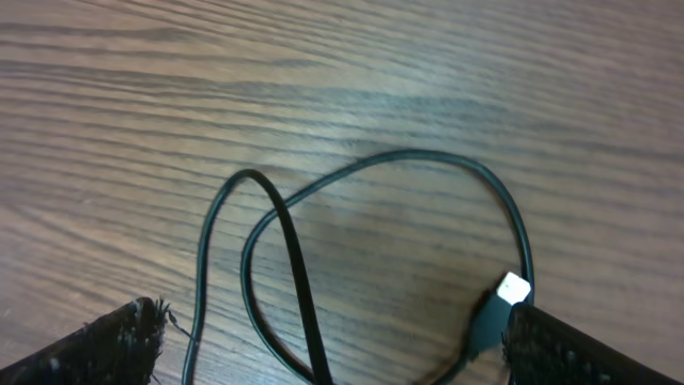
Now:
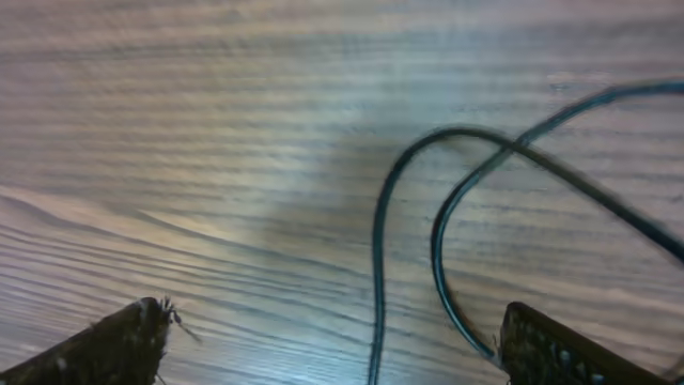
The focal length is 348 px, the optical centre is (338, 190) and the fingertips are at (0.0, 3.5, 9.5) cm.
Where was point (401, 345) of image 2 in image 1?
[216, 339]
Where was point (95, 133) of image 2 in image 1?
out of view
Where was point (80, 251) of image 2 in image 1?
out of view
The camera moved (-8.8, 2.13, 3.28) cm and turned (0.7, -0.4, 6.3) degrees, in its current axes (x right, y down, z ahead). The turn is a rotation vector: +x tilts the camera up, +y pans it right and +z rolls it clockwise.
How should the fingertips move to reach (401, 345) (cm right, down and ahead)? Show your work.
In image 1: (216, 339)
Lens distortion: small
With the camera's turn undone = (216, 339) rotated by (-0.7, 0.4, -6.3) degrees = (235, 356)
Shift in x = 235 - 401 = -166 px
Pixels from centre = 235 - 338 = -103 px
Depth = (focal length * move right - pixels from centre * move ahead) / shift = (348 * (-8.8) - (-103) * 3.28) / (-166) = (-3062.4 - (-337.84)) / (-166) = -2724.56 / (-166) = 16.4 cm
Right of the camera = (x - centre x) * depth / focal length = (401 - 338) * 16.4 / 348 = 3.0 cm
Down from the camera = (y - centre y) * depth / focal length = (345 - 190) * 16.4 / 348 = 7.3 cm
Offset = (right, down, depth) - fingertips = (3.0, 7.3, 16.4) - (0.0, 3.5, 9.5) = (3.0, 3.8, 6.9) cm
Between the fingers? no
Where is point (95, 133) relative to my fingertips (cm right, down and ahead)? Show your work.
In image 1: out of view, so can't triangulate
Depth ~ 17.0 cm
Right of the camera ~ -12.0 cm
Down from the camera ~ -2.9 cm
Offset = (right, down, depth) - fingertips = (-12.0, -2.9, 17.0) - (0.0, 3.5, 9.5) = (-12.0, -6.4, 7.5) cm
Between the fingers? no
